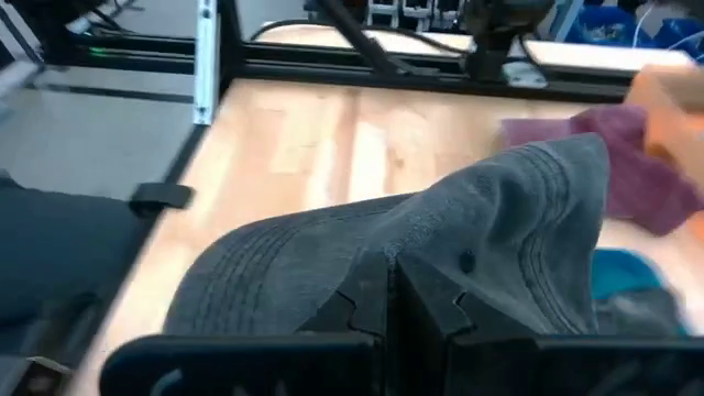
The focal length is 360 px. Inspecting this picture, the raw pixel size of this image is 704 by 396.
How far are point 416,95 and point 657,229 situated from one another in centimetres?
30.6

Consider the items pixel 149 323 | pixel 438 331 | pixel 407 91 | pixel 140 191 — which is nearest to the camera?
pixel 438 331

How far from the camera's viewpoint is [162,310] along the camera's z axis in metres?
0.283

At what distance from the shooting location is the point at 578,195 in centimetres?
15.0

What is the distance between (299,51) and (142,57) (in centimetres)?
21.5

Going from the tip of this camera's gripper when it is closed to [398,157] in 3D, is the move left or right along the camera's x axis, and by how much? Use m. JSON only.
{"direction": "right", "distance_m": 0.040}

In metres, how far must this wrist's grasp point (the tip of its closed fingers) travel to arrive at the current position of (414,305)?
0.035

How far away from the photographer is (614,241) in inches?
13.44

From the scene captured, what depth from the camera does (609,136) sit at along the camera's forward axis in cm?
35.7

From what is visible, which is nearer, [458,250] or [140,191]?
[458,250]

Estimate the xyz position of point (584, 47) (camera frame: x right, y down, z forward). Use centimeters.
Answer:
(35.6, -23.5, 54.4)

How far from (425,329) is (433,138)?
1.260 feet

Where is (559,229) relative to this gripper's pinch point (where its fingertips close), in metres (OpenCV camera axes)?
(0.077, -0.006, 0.041)

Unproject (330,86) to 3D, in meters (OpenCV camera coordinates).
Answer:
(-0.032, -0.156, 0.489)

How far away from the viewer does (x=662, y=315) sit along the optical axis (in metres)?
0.220

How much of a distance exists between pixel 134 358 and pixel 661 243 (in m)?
0.443

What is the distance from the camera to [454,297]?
71mm

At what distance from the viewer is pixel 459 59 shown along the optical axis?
500 mm

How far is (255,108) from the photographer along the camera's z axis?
0.454 meters

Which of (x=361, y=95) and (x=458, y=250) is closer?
(x=458, y=250)

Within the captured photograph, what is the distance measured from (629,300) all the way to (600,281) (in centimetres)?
2.1

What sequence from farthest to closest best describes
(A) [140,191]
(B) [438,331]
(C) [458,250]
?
(A) [140,191], (C) [458,250], (B) [438,331]

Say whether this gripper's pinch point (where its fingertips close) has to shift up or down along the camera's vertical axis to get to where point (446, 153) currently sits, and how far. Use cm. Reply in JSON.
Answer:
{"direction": "up", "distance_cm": 7.3}

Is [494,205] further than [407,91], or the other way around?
[407,91]

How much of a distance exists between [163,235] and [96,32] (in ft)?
1.146

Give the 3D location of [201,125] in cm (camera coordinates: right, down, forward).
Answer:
(-18.4, -9.0, 42.8)

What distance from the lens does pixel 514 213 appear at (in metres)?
0.142
